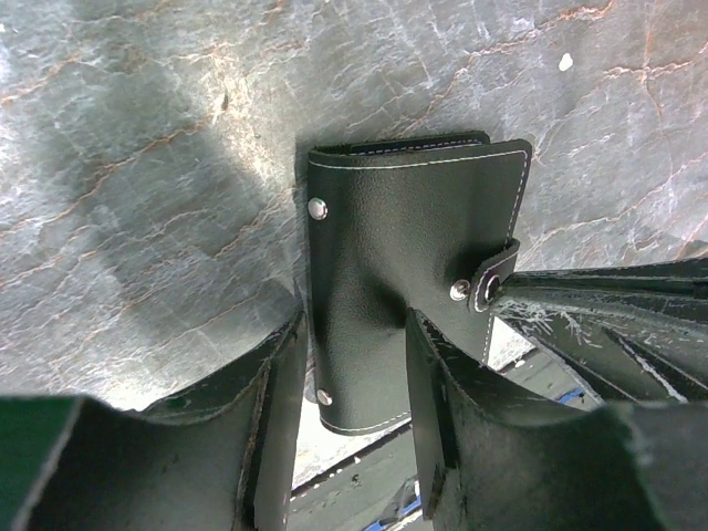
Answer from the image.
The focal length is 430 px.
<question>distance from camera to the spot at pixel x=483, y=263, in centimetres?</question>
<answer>16 cm</answer>
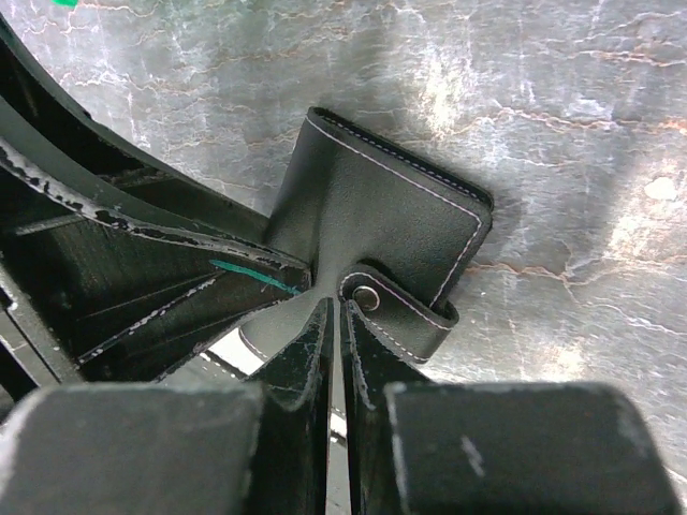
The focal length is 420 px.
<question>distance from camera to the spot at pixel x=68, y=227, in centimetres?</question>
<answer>10 cm</answer>
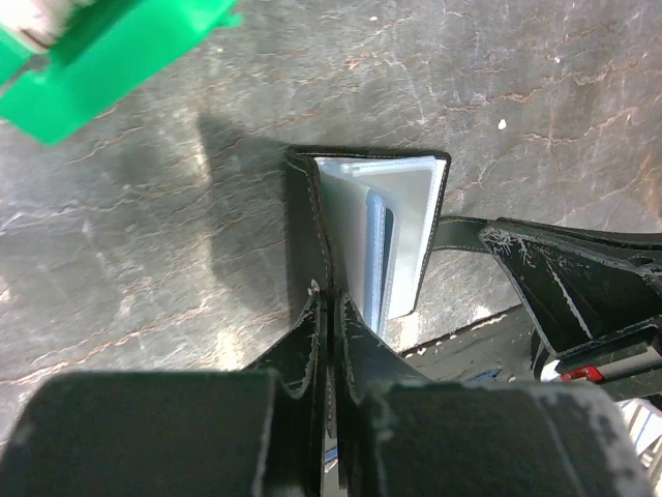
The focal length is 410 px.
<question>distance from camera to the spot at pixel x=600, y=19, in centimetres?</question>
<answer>26 cm</answer>
